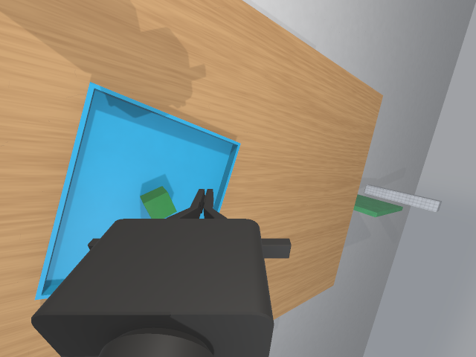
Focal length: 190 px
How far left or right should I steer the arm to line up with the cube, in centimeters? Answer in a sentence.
The arm's lateral step to align the jaws with the cube is 8.2 cm left.

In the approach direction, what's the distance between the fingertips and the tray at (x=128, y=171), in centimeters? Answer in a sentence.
Moving straight along its axis, the tool tip reaches the level of the tray after 9.5 cm.

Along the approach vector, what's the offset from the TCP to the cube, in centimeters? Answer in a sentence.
The gripper's remaining advance to be level with the cube is 7.4 cm.

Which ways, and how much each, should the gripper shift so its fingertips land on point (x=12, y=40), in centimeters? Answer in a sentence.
Reaching point (x=12, y=40) means the fingers travel 19.4 cm left, 12.8 cm up and 8.2 cm forward.

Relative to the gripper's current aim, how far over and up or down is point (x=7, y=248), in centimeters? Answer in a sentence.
Aiming the tool tip at point (x=7, y=248) without moving forward requires 23.7 cm left and 8.0 cm down.

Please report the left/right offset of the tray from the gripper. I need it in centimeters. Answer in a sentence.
The lateral shift required before the jaws line up with the tray is 12.5 cm left.

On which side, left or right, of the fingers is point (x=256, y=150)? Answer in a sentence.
With the gripper as reference, point (x=256, y=150) sits to the right.

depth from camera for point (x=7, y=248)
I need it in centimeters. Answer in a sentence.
The image puts point (x=7, y=248) at a depth of 21.9 cm.

